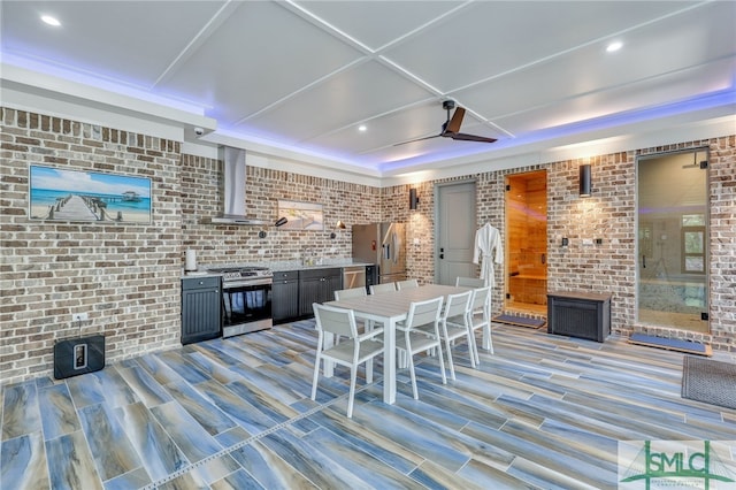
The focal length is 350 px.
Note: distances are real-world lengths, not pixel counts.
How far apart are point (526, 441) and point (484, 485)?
23.4 inches

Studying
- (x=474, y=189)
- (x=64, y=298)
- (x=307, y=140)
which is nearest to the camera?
(x=64, y=298)

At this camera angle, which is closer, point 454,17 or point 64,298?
point 454,17

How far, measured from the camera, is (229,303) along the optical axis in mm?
4871

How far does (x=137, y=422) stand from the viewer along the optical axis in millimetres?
2600

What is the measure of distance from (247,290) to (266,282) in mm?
322

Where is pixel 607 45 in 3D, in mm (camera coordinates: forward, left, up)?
(2939, -2016, 1678)

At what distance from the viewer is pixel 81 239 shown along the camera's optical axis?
3.68 metres

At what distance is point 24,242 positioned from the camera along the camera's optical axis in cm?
336

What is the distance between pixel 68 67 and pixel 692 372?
268 inches

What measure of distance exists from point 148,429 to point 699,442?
3.81 m

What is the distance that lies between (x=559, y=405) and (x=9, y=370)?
16.3ft

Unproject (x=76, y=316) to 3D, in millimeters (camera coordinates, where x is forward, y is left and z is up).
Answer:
(3639, 3034, -748)

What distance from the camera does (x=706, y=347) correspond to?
418 cm

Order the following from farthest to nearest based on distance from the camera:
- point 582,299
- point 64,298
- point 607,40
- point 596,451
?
point 582,299
point 64,298
point 607,40
point 596,451

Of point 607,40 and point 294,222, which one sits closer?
point 607,40

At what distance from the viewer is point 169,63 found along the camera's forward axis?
324cm

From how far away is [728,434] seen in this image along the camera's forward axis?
96.7 inches

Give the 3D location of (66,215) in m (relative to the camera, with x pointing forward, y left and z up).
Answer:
(3.55, 3.06, 0.30)

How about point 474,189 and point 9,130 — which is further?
point 474,189

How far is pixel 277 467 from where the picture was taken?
212 cm

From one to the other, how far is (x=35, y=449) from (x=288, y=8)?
342cm

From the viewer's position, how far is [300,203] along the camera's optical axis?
656 cm
